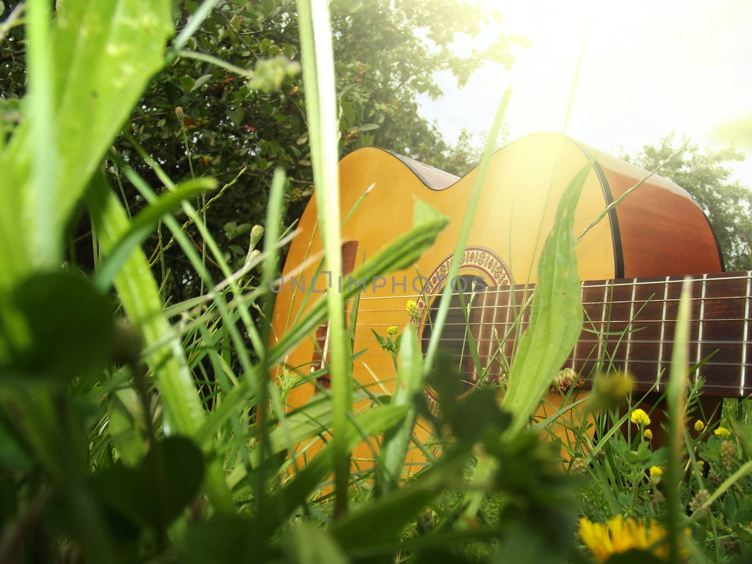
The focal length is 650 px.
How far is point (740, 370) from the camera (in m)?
0.304
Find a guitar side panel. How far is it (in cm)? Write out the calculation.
Pixel: (660, 225)
Opposite edges: (599, 156), (700, 273)
Apparent span = √((700 - 599)² + (273 - 156)²) = 155 px
Actual span ≈ 10.0 cm
Depth = focal length · actual span / apparent span = 650 · 10.0 / 155 = 41.9 cm
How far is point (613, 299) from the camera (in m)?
0.353
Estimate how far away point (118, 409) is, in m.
0.135
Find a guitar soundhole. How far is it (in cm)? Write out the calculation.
Pixel: (457, 325)
Opposite edges: (458, 276), (462, 392)
Apparent span = √((462 - 458)² + (392 - 276)²) = 116 px
Actual span ≈ 7.8 cm
Depth = focal length · actual span / apparent span = 650 · 7.8 / 116 = 43.7 cm
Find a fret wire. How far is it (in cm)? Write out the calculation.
Pixel: (701, 323)
Opposite edges: (696, 375), (705, 274)
Apparent span = √((705 - 696)² + (375 - 274)²) = 101 px
Actual span ≈ 4.8 cm
Depth = focal length · actual span / apparent span = 650 · 4.8 / 101 = 30.9 cm
